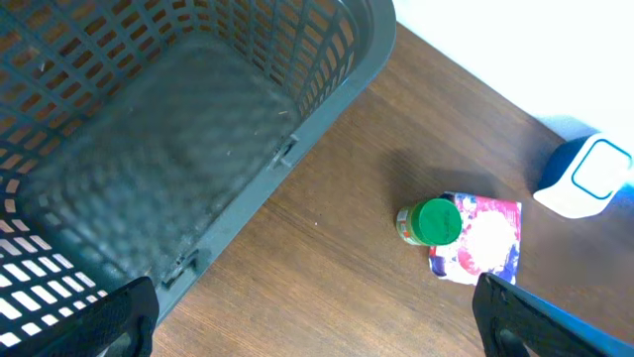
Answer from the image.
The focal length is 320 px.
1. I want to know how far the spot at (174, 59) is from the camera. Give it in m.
0.485 m
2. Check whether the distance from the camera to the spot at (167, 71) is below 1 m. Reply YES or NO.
YES
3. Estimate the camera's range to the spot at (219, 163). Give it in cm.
47.1 cm
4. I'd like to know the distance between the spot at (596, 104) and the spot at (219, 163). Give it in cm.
60.3 cm
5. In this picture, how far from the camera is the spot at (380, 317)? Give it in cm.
49.2 cm
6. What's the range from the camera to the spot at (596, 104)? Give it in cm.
51.3 cm
